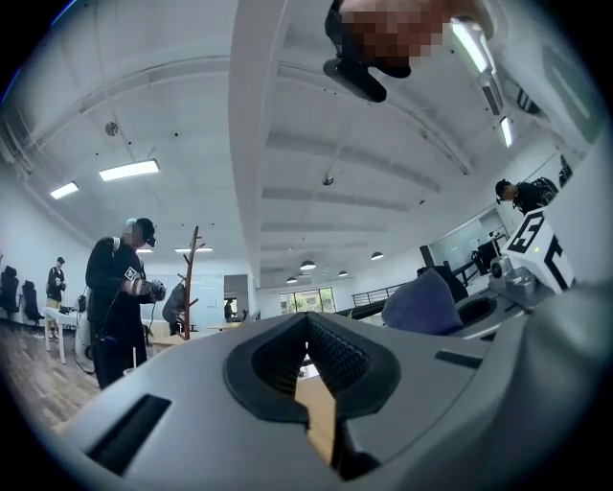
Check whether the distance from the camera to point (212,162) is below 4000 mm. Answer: yes
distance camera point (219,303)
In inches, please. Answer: 166.8 in
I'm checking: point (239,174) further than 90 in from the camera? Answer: no
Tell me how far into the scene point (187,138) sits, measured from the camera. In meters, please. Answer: 1.722 m
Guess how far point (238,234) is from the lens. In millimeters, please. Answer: 4802 mm
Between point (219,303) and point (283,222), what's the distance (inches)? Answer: 137.2 in
